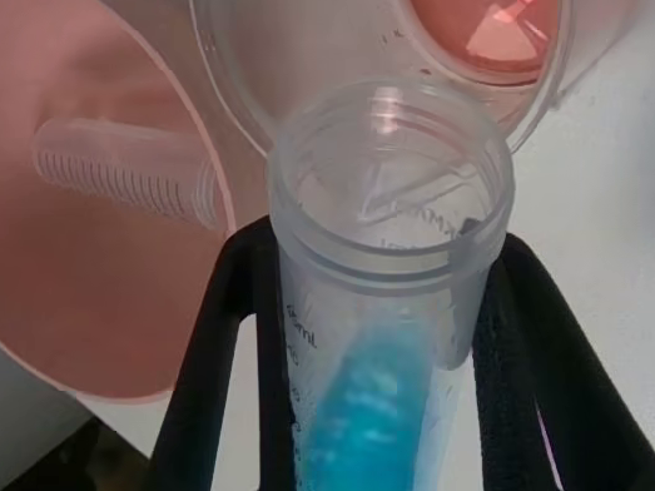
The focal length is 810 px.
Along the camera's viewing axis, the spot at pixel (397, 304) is 10.7 centimetres out.
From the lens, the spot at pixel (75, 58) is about 30.9 centimetres away.
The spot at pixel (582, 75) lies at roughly 24.9 centimetres from the camera.
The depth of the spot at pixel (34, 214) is 32.9 centimetres.
